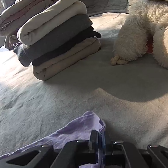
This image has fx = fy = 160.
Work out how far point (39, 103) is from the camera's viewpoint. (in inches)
12.9 in
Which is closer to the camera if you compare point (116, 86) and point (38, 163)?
point (38, 163)
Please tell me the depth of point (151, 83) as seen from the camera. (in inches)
9.3 in
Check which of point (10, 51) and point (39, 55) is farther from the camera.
point (10, 51)
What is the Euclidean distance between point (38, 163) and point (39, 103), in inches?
10.6 in
